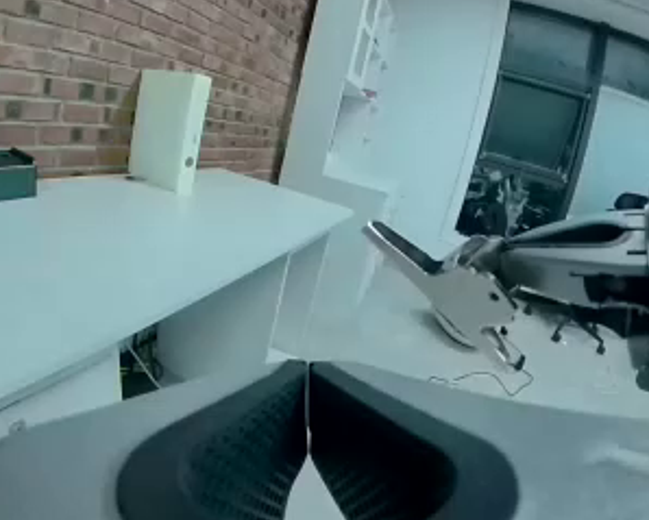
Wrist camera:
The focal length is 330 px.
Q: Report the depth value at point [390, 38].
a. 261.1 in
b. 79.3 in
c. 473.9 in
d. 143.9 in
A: b.
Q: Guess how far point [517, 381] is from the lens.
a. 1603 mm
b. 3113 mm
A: a.
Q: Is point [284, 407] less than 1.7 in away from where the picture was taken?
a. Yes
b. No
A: b.
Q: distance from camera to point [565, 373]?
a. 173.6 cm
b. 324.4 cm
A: a.
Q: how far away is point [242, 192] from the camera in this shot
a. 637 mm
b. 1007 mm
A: b.
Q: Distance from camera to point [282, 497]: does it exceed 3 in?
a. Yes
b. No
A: a.
